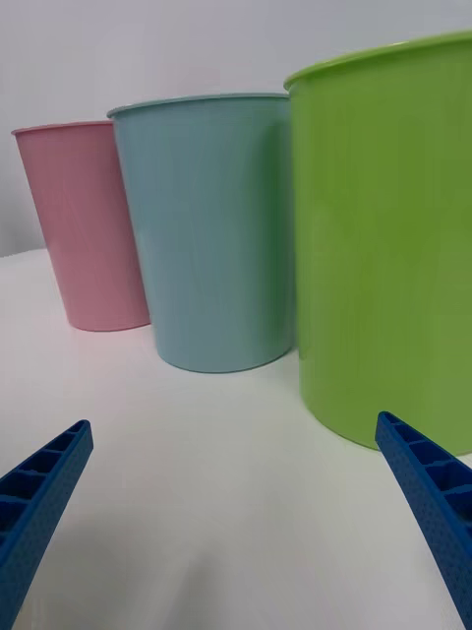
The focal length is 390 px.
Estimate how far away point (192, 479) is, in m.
0.24
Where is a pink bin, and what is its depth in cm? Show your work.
Location: (92, 226)
Opposite edges: (61, 124), (101, 331)
Size in the image = √((101 − 61)² + (331 − 124)²) = 211 px
True size ≈ 22.2 cm
Depth = focal length × true size / size in the image = 390 × 22.2 / 211 = 41.0 cm
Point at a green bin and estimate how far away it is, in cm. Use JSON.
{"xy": [393, 245], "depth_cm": 19.7}
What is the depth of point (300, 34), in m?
0.50
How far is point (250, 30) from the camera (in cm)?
52.7
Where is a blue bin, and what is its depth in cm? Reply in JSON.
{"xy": [207, 237], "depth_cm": 30.5}
